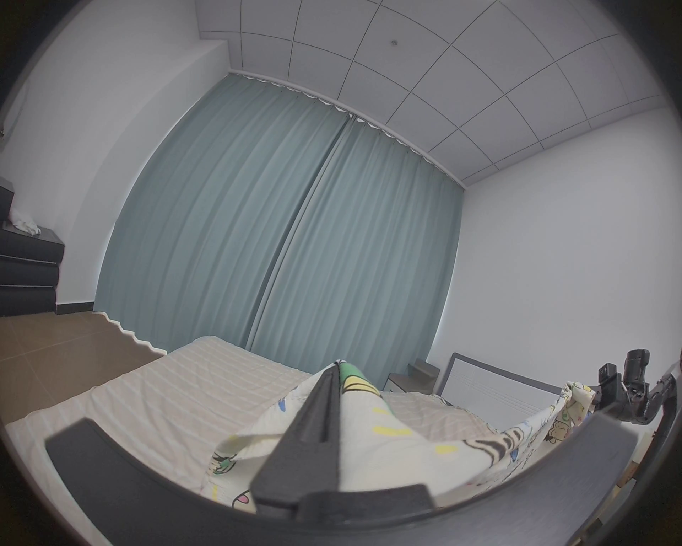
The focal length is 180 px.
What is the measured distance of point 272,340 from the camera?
133.2 centimetres

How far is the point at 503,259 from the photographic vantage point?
1293mm

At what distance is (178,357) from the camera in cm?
68.6

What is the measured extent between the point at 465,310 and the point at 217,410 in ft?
6.432

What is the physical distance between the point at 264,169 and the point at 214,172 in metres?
0.447

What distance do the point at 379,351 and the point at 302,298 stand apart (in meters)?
0.851

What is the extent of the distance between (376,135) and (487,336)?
2.239 m

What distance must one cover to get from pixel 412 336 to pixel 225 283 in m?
1.749

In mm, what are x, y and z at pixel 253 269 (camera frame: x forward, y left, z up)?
(1331, 660, 19)

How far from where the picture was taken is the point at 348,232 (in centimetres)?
156.3

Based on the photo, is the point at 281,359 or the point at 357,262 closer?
the point at 281,359

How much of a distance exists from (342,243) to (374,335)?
0.847 m

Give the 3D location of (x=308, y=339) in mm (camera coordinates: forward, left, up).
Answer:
(1417, 248, -539)

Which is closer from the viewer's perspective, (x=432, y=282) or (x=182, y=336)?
(x=182, y=336)

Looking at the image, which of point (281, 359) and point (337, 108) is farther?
point (337, 108)

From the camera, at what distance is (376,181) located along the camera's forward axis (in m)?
1.675

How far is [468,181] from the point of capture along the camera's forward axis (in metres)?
1.953

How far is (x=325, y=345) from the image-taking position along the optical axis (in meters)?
1.453

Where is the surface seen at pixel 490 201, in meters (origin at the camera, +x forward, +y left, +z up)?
(1.597, -1.667, 0.788)

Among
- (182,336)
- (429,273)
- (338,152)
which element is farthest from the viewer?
(429,273)

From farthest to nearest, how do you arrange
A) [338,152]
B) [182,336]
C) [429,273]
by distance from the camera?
[429,273], [338,152], [182,336]

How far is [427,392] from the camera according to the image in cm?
141.5

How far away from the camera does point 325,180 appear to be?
1.514 m
